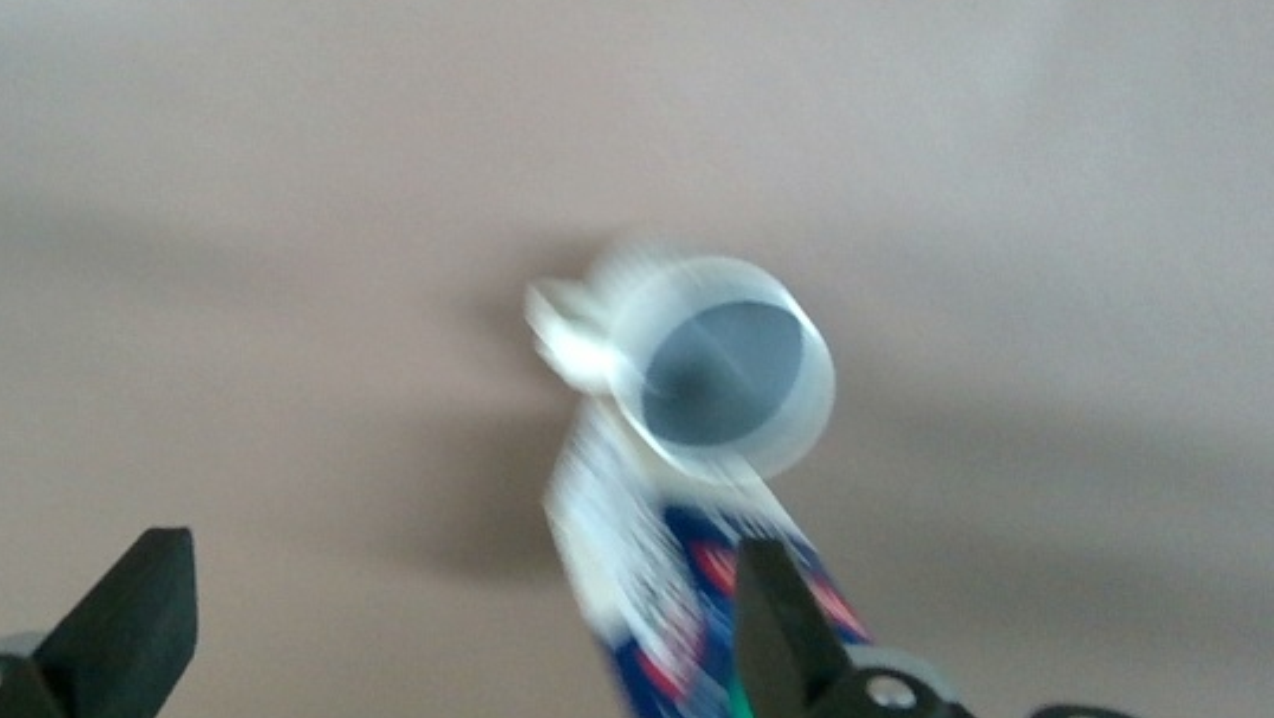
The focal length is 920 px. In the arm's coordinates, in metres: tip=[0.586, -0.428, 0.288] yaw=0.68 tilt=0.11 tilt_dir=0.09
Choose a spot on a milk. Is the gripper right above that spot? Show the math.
Milk: at (680, 622)
Going straight down, the gripper lands at: (450, 282)
Offset right in the image ≈ 0.080 m
Offset up in the image ≈ -0.102 m
Image right, in the arm's axes = (cos(yaw), sin(yaw)) = (cos(0.68), sin(0.68)) = (0.778, 0.629)
Image up, in the arm's axes = (-sin(yaw), cos(yaw)) = (-0.629, 0.778)
Move = offset right × image right + offset up × image up = 0.080 × (0.778, 0.629) + (-0.102) × (-0.629, 0.778) = (0.126, -0.029) m
New position = tip + move = (0.586, -0.428) + (0.126, -0.029) = (0.712, -0.457) m
Length of the move = √(0.126² + (-0.029)²) = 0.129 m
Lined up (within 0.02 m)? 0.129 ≥ 0.02, so no
